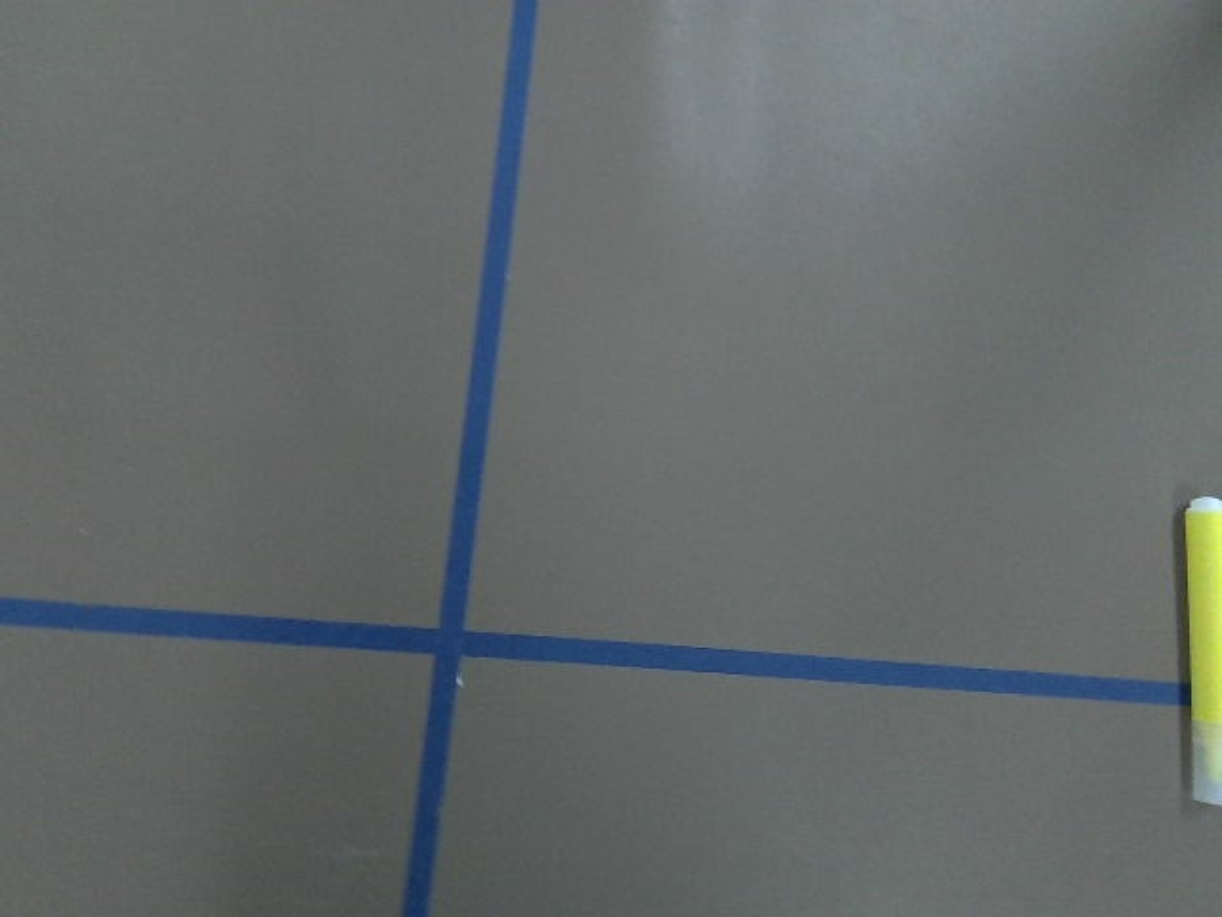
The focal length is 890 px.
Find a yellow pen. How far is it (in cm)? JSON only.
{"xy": [1203, 650], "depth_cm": 40.2}
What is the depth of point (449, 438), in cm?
35.9
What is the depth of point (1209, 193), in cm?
42.2
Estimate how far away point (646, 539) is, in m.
0.369
